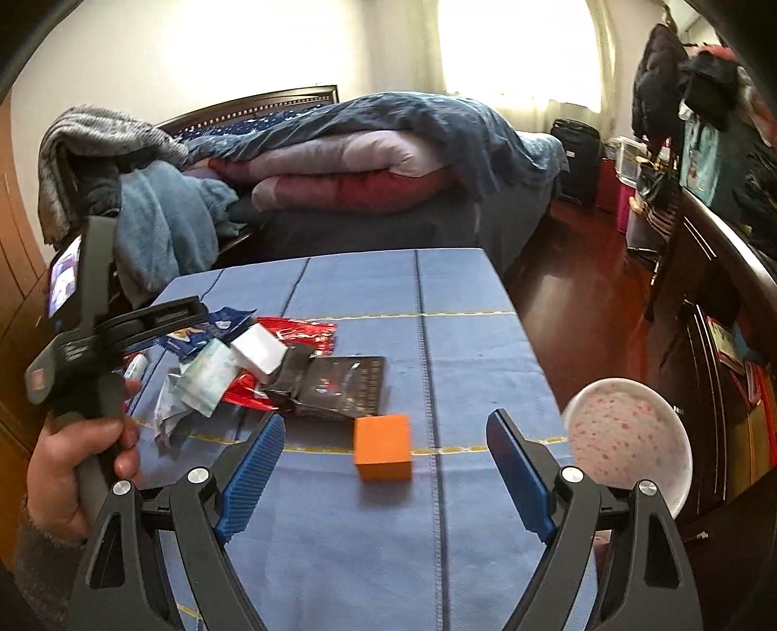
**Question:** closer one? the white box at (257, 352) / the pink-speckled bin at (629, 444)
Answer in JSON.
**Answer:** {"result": "white box"}

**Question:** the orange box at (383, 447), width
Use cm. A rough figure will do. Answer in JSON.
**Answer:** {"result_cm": 4}

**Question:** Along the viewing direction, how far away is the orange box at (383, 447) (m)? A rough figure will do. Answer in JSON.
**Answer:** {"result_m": 0.18}

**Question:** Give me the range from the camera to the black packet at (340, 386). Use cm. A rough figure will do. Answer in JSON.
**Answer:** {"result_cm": 22}

